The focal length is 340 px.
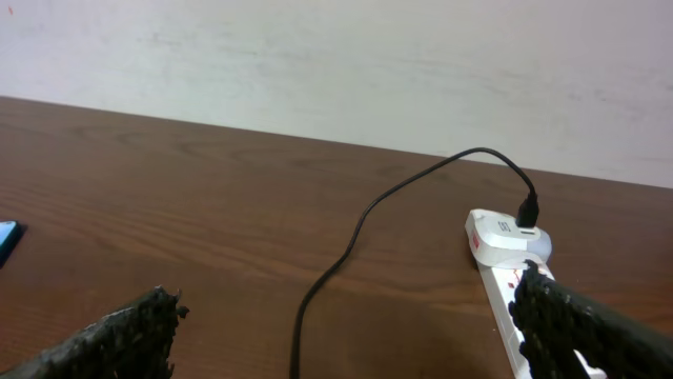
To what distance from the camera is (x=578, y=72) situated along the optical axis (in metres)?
0.503

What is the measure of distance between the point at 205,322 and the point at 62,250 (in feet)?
0.596

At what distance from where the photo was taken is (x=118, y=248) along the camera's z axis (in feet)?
1.132

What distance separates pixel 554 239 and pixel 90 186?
1.927ft

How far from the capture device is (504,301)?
0.294m

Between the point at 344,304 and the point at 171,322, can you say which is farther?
the point at 344,304

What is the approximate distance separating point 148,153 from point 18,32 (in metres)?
0.376

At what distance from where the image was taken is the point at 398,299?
1.035 feet

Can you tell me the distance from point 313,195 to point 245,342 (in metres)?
0.227

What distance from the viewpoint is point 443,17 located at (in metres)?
0.494

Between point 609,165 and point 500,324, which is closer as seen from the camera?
point 500,324

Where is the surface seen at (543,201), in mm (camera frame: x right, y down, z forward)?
(303, 20, 490)

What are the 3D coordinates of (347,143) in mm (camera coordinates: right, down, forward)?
(25, -79, 613)

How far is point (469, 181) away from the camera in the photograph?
525mm

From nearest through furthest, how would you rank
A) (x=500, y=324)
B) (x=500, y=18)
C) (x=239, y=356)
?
1. (x=239, y=356)
2. (x=500, y=324)
3. (x=500, y=18)

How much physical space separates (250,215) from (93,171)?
24.8 cm

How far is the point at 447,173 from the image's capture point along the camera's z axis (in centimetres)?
54.5

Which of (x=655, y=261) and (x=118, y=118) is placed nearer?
(x=655, y=261)

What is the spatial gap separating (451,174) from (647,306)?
0.279 metres

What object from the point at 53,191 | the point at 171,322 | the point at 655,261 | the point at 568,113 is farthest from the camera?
the point at 568,113

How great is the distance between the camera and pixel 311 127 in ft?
1.996

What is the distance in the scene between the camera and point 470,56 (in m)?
0.514

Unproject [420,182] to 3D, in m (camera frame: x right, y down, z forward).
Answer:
(0.129, -0.008, 0.510)
